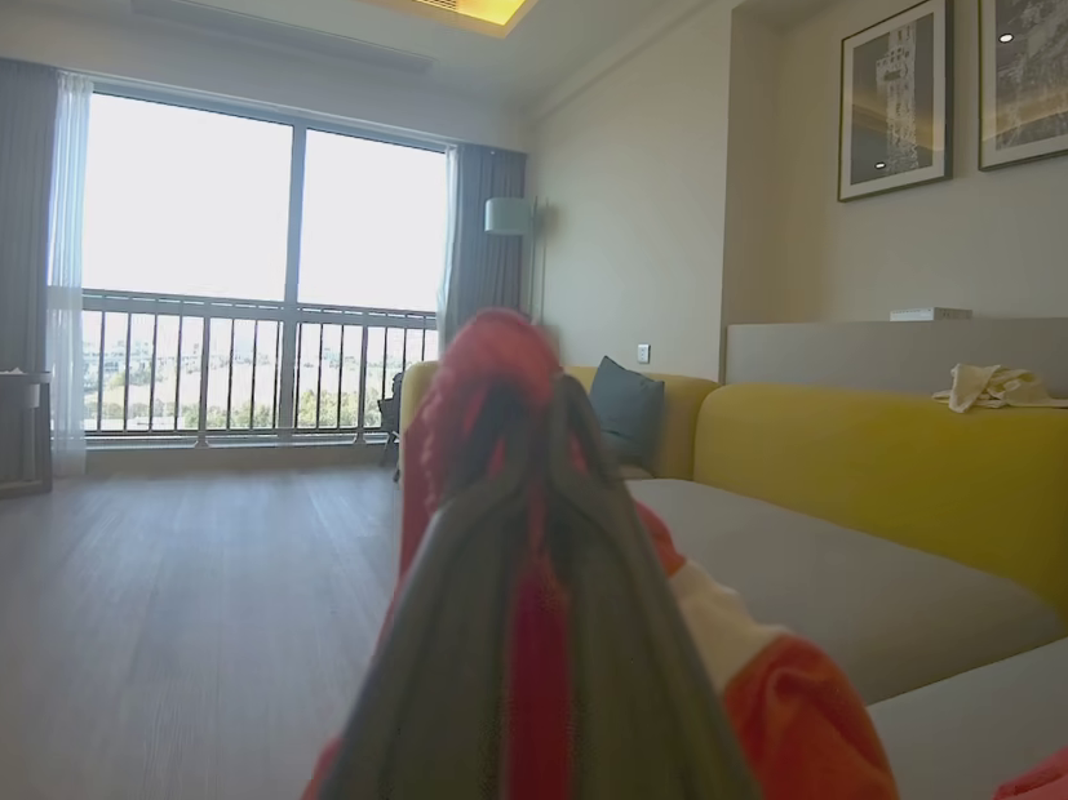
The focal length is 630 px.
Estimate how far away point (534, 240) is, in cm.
363.2
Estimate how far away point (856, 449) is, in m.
1.461
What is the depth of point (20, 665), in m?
1.301
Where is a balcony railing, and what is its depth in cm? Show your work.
Pixel: (205, 365)
Edges: (253, 436), (262, 300)
Apparent size = √((262 − 253)² + (436 − 300)²) = 136 px
Actual size ≈ 69.2 cm
Depth = focal length × actual size ÷ apparent size = 630 × 69.2 ÷ 136 = 320.6 cm
